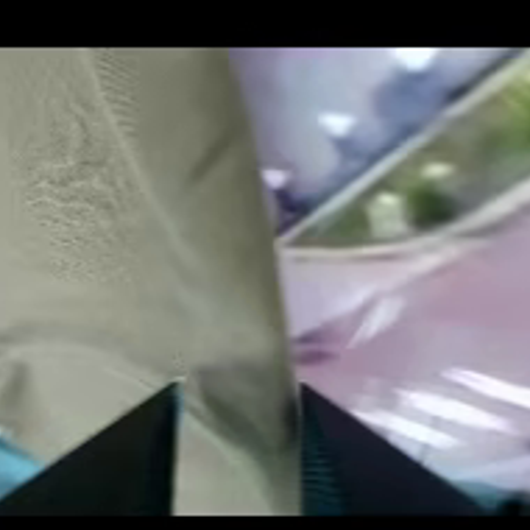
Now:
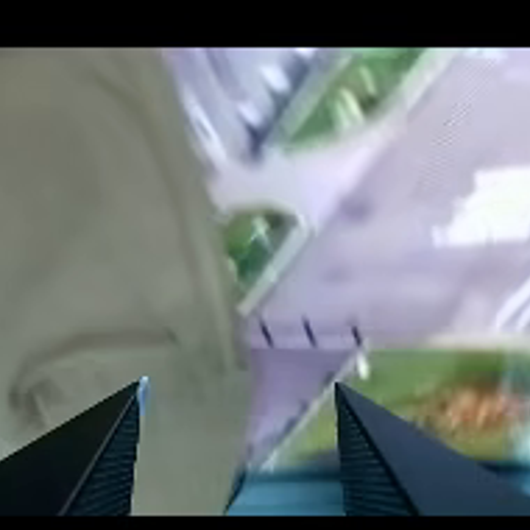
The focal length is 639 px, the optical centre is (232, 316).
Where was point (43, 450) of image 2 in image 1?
on the gripper
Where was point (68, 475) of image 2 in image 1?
on the gripper
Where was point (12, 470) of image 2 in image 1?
on the gripper
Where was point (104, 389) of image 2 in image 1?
[182, 305]
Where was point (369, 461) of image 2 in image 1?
on the gripper
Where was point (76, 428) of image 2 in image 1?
on the gripper
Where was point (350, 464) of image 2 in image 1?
on the gripper
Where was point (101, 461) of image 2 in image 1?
on the gripper
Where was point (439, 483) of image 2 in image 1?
on the gripper
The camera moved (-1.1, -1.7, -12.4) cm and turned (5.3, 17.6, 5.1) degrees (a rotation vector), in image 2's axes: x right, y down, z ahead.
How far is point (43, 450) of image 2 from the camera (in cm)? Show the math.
Match in image 1: it moves with the camera, so can't triangulate
Estimated depth ≈ 11.7 cm
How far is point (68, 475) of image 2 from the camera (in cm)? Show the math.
Match in image 1: it moves with the camera, so can't triangulate
Estimated depth ≈ 10.8 cm
